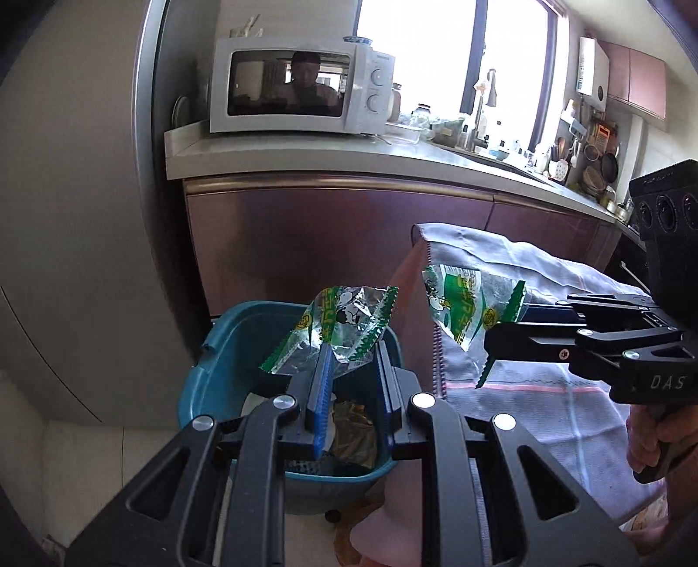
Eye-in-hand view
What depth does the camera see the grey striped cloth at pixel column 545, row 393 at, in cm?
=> Somewhere near 17.1 centimetres.
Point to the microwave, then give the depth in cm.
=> column 297, row 85, 49.3 centimetres
